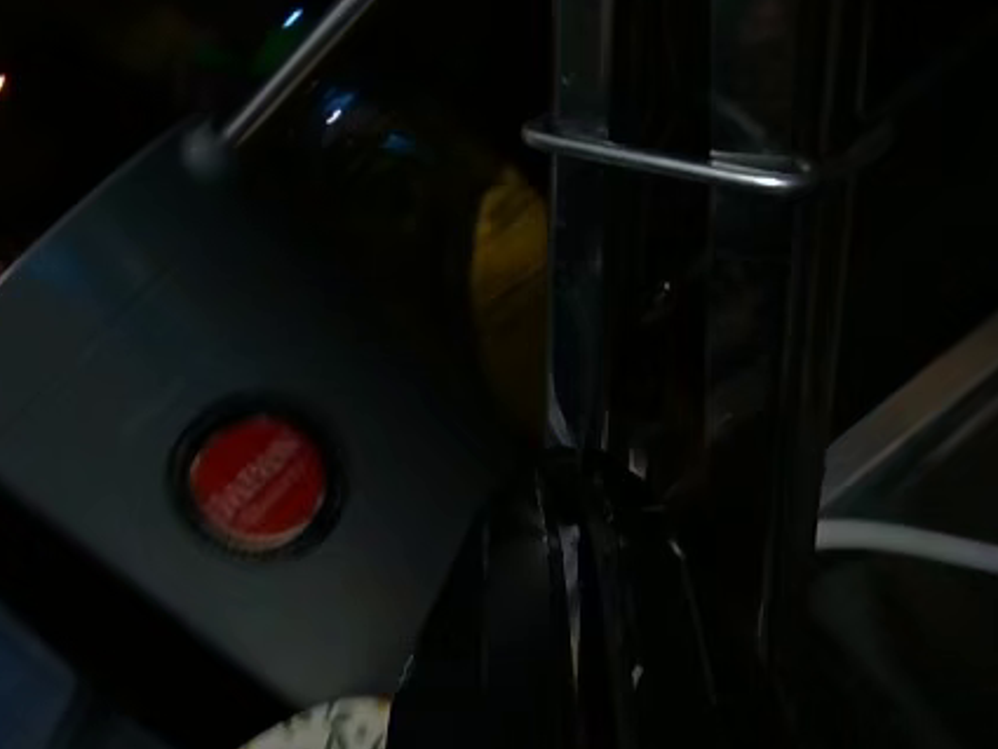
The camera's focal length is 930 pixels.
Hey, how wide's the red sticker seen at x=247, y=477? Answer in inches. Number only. 1.6
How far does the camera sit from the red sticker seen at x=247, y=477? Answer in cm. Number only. 26.6
